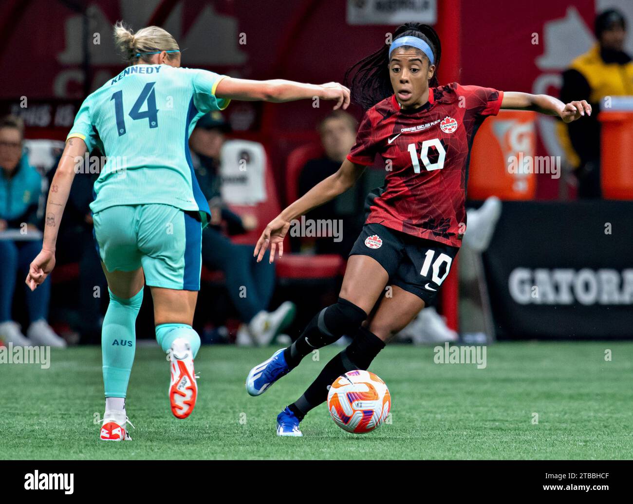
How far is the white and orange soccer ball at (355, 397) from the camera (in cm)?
517.2
